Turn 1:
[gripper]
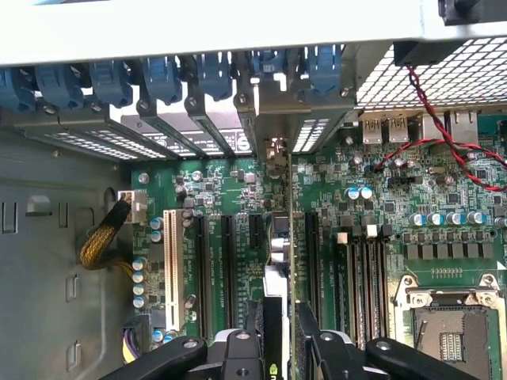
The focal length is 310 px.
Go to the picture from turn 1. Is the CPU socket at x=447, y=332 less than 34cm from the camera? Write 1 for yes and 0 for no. 1
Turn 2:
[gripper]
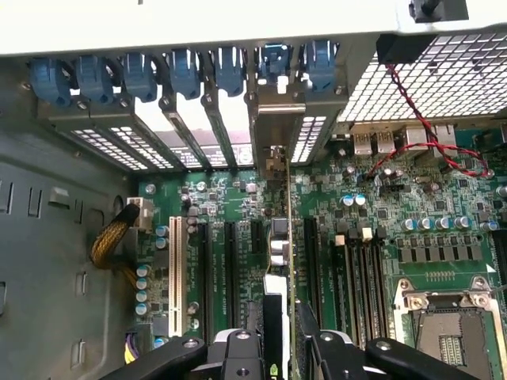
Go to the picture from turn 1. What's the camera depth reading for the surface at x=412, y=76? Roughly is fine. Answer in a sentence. That's 12cm.
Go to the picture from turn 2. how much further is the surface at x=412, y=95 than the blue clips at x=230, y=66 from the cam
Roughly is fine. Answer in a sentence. Depth difference is 5cm.
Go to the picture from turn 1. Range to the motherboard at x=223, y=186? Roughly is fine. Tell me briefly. 24cm or so.
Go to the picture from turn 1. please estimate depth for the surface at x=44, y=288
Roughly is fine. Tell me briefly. 16cm, roughly.
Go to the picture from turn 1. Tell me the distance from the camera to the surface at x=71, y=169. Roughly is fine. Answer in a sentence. I'd estimate 18cm.
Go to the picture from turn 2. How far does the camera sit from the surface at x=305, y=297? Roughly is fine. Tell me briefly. 23cm or so.
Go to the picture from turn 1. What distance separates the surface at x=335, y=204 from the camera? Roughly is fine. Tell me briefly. Estimated at 23cm.
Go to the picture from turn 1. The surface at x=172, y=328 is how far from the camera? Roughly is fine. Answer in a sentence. That's 22cm.
